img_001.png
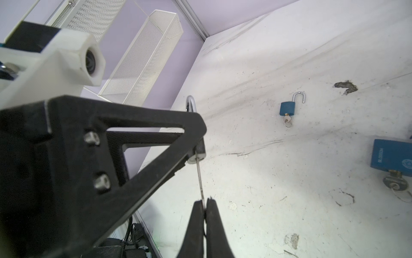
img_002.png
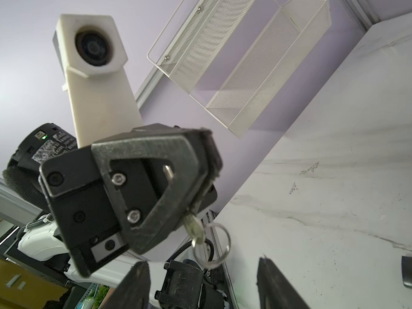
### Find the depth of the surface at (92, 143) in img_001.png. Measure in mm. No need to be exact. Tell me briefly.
That's 68 mm.

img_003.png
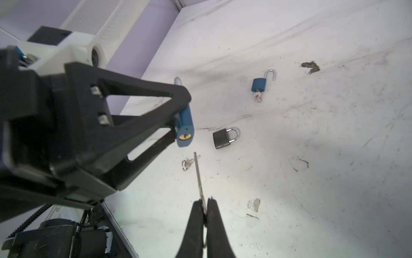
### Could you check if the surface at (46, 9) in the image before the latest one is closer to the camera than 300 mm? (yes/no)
no

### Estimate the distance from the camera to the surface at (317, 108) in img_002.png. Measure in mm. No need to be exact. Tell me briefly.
That's 558 mm.

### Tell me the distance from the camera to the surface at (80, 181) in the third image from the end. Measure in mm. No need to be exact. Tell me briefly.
58 mm, roughly.

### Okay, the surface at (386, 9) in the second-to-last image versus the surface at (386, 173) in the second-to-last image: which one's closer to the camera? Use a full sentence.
The nearer one is the surface at (386, 173) in the second-to-last image.

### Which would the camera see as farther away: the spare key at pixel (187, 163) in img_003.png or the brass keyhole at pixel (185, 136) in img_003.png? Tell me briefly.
I think the spare key.

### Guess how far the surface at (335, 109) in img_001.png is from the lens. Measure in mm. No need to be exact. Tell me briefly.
240 mm.

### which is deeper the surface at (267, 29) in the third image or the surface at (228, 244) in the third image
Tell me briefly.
the surface at (267, 29) in the third image

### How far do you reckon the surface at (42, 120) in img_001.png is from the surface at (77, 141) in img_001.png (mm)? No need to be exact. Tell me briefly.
They're about 17 mm apart.

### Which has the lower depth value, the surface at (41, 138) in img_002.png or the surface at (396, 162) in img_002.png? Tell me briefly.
That's the surface at (41, 138) in img_002.png.

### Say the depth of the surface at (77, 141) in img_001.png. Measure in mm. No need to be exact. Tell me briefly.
Its depth is about 64 mm.

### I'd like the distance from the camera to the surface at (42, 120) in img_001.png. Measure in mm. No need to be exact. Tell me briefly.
Somewhere near 63 mm.

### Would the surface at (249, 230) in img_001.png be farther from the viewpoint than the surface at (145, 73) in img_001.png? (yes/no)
no

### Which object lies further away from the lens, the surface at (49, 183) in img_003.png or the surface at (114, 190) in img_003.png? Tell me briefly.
The surface at (114, 190) in img_003.png is further away.

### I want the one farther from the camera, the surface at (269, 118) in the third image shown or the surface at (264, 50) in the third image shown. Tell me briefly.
the surface at (264, 50) in the third image shown

